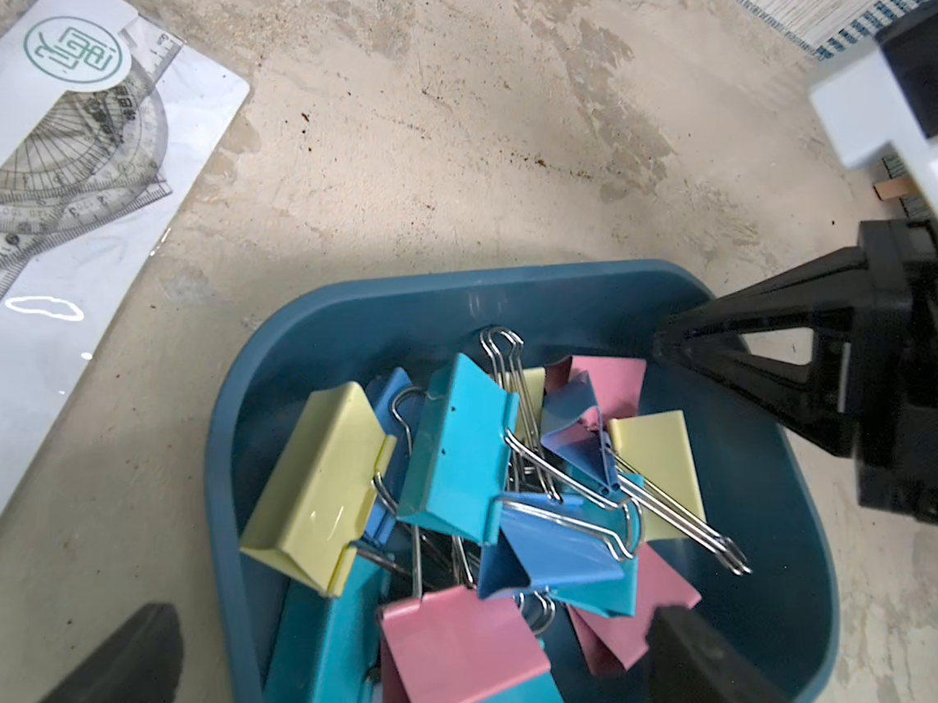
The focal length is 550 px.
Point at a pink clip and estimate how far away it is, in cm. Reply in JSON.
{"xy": [612, 638], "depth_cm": 21.8}
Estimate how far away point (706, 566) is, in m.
0.25
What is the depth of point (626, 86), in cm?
40.5
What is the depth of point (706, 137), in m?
0.44
